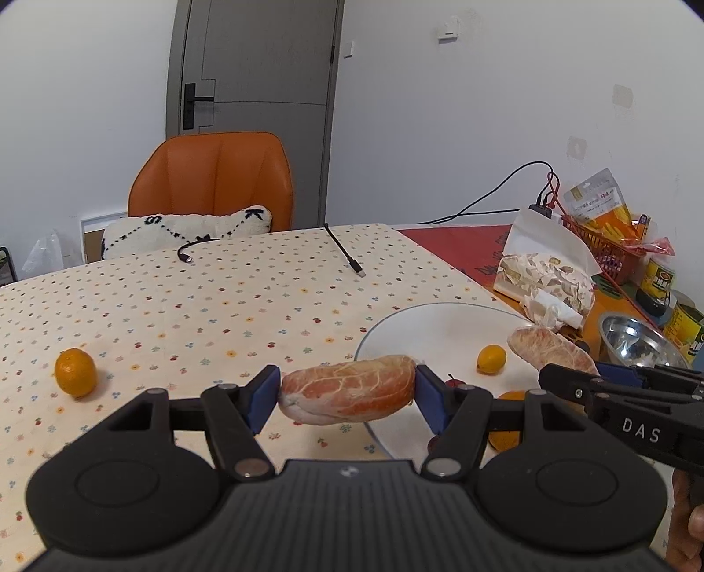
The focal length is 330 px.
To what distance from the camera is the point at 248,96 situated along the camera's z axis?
4.441 ft

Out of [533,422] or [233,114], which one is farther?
[233,114]

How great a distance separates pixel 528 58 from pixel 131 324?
1.061 metres

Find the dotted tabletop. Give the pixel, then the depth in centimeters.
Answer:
(220,308), 31.8 centimeters

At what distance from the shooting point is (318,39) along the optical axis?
134.9 cm

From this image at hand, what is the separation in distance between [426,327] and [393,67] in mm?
1299

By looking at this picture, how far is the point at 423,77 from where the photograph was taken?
1.000 m

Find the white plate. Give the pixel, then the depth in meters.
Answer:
(440, 326), 0.279 meters

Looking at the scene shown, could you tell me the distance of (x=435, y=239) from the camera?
1.891 feet

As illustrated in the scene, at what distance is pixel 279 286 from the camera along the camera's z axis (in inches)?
14.52

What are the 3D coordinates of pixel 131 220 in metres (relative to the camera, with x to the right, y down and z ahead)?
(-0.566, -0.190, 0.701)

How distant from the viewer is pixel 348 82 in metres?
1.422

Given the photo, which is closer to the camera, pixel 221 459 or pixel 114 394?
pixel 221 459

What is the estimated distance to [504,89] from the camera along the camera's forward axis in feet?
2.448

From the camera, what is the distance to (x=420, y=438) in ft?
0.637

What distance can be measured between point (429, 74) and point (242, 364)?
1.180 metres

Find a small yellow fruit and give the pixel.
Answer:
[491, 359]

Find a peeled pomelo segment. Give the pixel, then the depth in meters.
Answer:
(348,390), 0.133 meters

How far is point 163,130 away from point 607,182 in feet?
5.589

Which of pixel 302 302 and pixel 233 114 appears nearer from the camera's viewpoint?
pixel 302 302

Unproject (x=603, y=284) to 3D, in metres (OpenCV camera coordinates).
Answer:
(0.499, -0.018, 0.500)
